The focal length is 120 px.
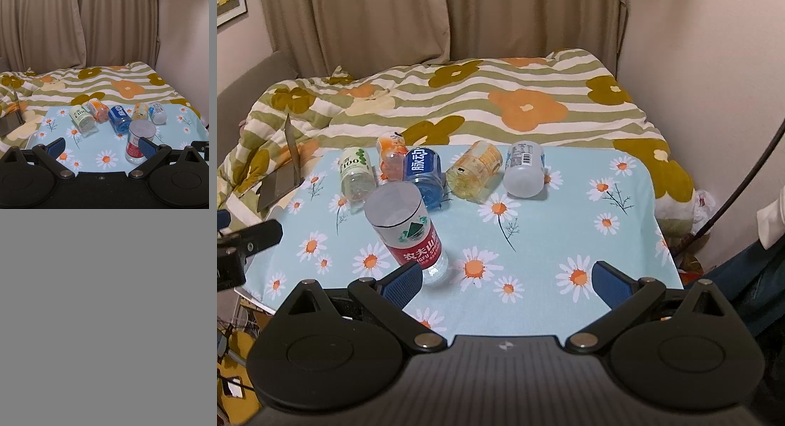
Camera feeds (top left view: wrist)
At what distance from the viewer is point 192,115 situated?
1.439 feet

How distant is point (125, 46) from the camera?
147.6cm

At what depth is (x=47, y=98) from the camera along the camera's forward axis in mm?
903

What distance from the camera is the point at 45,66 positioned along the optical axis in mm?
1430

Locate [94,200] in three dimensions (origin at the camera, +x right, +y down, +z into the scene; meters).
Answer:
(-0.004, 0.042, 0.040)

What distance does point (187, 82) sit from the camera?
0.922 meters

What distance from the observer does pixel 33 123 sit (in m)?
0.671

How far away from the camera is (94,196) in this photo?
1.66 inches

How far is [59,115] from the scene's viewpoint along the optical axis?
47.2 cm

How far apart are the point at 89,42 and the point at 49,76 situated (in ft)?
2.107

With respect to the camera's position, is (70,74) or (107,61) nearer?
(70,74)

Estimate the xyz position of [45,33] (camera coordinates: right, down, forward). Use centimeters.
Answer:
(-72.2, -89.0, 116.1)

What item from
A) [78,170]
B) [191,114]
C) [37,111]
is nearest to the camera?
[78,170]

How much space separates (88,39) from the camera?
129.1 cm

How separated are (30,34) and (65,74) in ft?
2.609

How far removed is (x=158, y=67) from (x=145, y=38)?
429mm

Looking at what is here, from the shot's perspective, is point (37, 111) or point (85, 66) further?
point (85, 66)

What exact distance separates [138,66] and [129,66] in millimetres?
155

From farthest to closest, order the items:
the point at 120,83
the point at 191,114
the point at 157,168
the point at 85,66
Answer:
the point at 85,66 > the point at 120,83 > the point at 191,114 > the point at 157,168

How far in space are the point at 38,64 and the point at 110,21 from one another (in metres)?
1.106

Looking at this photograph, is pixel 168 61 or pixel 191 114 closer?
pixel 191 114

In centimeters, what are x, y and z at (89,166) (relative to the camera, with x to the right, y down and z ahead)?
(-4.3, 17.3, 30.0)

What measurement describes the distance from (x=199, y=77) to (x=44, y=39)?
1708 mm
